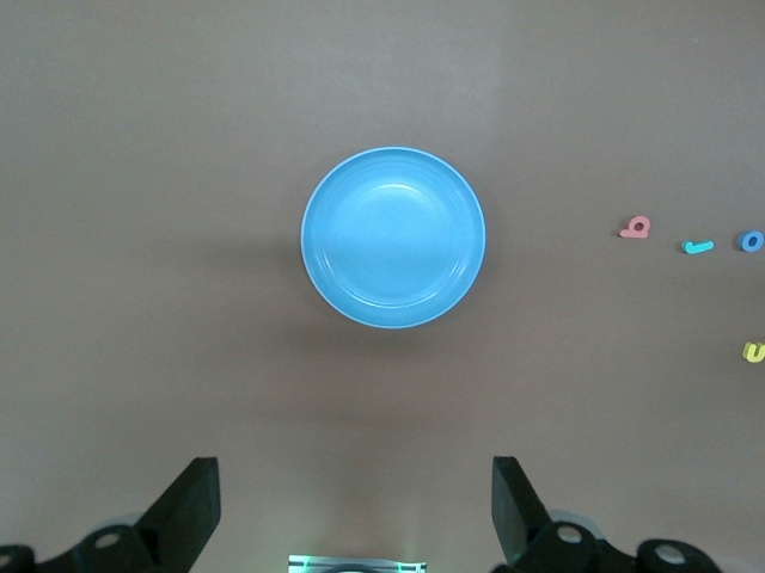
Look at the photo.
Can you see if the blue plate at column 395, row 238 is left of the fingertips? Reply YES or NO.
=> NO
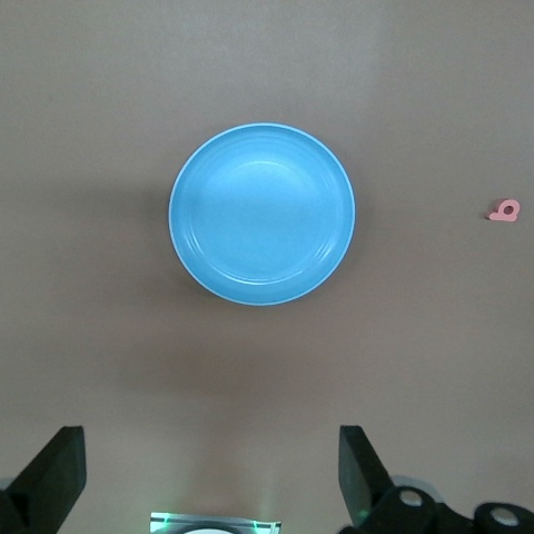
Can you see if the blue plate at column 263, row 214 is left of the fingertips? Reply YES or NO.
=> NO
